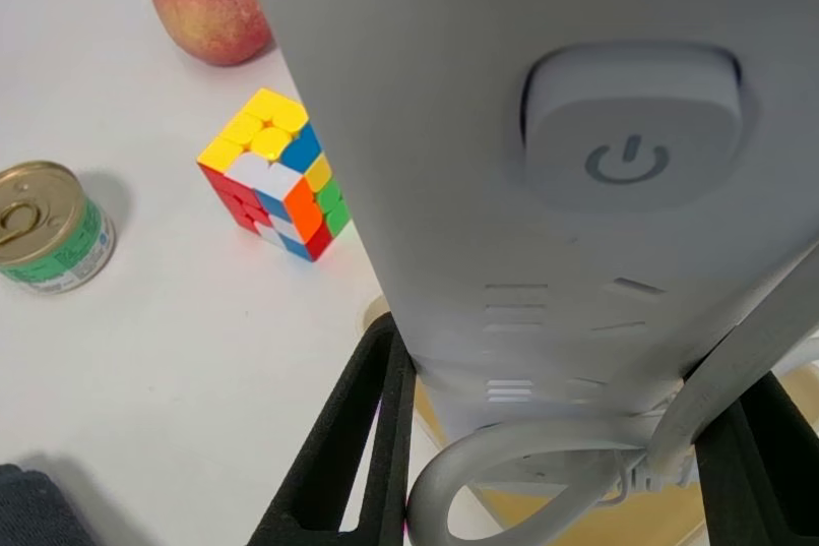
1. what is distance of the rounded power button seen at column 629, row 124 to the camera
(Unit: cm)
Maybe 5.6 centimetres.
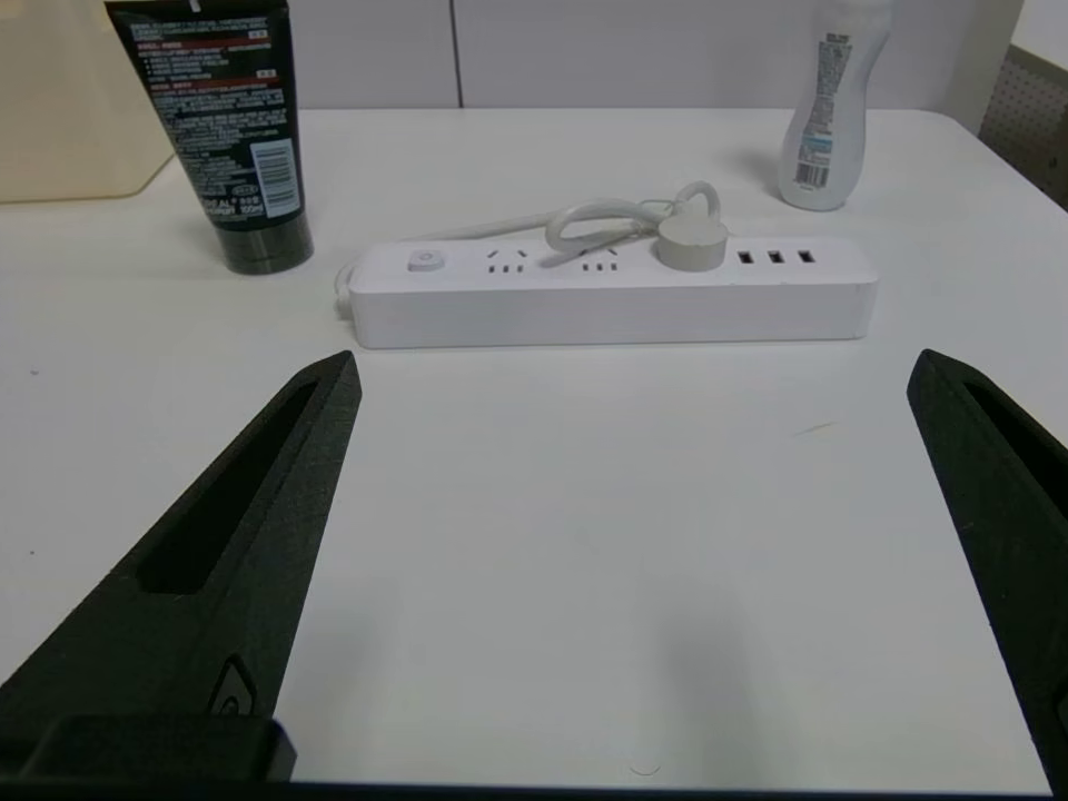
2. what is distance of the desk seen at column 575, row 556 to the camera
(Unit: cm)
Maybe 24.0 centimetres.
